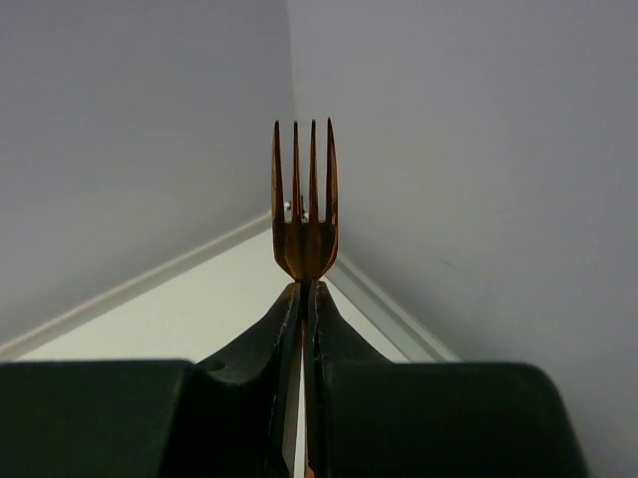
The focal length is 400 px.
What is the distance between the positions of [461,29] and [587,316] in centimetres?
22.1

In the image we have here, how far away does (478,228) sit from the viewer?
0.33 m

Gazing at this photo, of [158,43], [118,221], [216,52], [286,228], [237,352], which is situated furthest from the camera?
[118,221]

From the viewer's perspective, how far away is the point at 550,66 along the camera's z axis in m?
0.23

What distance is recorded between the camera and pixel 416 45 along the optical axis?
0.979 ft

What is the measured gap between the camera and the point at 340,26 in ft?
1.17

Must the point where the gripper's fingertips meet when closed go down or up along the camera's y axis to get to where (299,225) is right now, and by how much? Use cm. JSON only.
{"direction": "up", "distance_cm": 2.5}

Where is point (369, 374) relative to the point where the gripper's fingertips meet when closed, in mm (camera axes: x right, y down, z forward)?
(9, -8, -116)

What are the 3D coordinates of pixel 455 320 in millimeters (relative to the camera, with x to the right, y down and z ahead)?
(140, 82, 410)

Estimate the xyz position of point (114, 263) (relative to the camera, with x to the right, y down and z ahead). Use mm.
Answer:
(-248, 26, 468)

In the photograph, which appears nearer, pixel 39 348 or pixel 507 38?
pixel 507 38

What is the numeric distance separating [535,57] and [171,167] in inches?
14.37

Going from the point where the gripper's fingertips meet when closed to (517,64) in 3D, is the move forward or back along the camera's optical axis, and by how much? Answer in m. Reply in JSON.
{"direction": "forward", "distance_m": 0.093}

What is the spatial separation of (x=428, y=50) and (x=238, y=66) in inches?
8.58

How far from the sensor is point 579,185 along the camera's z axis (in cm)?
24.5

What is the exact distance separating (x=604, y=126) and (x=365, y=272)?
1.047 feet

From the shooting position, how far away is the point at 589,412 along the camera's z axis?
0.099ft

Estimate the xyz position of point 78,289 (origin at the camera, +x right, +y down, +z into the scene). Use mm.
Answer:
(-285, 56, 459)

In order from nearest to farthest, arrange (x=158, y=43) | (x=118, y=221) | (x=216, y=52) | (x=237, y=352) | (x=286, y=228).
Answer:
(x=237, y=352) < (x=286, y=228) < (x=158, y=43) < (x=216, y=52) < (x=118, y=221)

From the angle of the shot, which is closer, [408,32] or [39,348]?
[408,32]

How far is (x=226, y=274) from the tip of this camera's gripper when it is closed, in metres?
0.35

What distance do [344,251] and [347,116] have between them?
187 mm

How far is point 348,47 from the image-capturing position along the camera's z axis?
0.36 m

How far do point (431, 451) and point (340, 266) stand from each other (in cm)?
48.1

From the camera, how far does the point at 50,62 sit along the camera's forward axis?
1.064 feet

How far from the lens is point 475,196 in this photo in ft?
1.05
